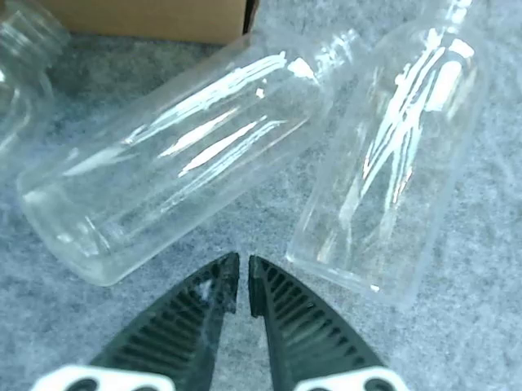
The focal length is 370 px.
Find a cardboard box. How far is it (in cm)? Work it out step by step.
Position in the image: (139, 16)
Edges: (61, 22), (252, 22)
Apparent size = 252 − 61 = 191 px
Real size ≈ 6.7 cm
Distance = focal length × real size ÷ apparent size = 370 × 6.7 ÷ 191 = 13.0 cm
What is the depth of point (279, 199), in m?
0.138
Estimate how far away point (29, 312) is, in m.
0.123
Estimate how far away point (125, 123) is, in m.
0.134
